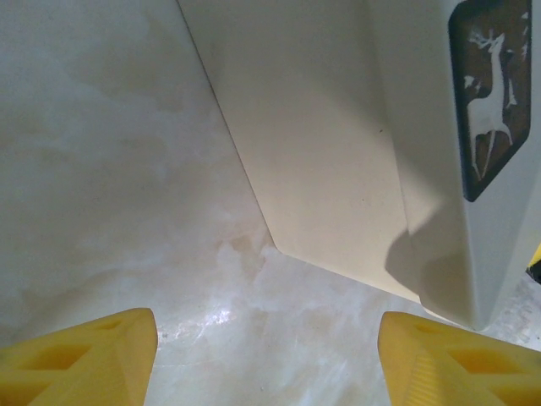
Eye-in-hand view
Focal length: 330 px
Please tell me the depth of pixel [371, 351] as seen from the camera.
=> 21 cm.
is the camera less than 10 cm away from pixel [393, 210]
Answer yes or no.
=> Yes.
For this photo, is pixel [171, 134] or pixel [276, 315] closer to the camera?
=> Pixel [171, 134].
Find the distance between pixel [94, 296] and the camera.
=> 10 cm.
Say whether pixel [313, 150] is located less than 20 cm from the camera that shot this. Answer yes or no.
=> Yes.
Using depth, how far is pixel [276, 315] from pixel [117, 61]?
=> 12 cm.
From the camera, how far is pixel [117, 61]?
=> 10 cm.
